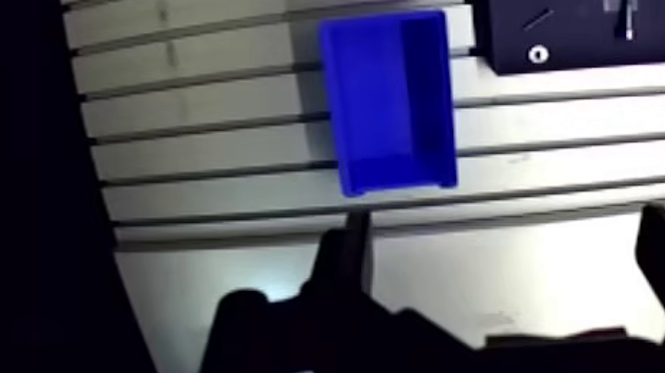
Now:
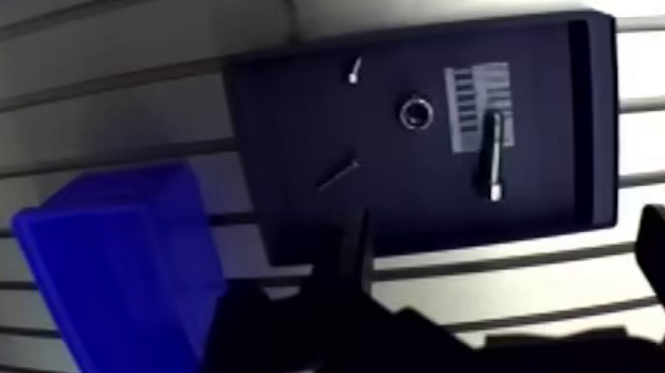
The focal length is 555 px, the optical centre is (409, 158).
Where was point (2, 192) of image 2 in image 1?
[250, 36]
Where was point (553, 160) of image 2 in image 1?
[658, 21]
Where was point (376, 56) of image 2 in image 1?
out of view
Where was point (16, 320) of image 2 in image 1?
[223, 160]
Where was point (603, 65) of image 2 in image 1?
out of view
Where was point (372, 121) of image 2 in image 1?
out of view
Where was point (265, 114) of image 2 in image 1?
out of view
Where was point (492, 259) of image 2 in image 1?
[620, 90]
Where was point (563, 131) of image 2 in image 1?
[664, 4]
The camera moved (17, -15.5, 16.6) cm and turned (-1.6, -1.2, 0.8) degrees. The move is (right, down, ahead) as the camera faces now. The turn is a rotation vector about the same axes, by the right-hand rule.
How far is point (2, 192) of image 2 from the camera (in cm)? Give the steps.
Same point in image 1: (250, 36)
Lens distortion: too large to triangulate
Estimated depth ~ 34.0 cm
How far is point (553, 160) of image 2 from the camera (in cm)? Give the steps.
Same point in image 1: (658, 21)
Lens distortion: too large to triangulate
Estimated depth ~ 32.2 cm
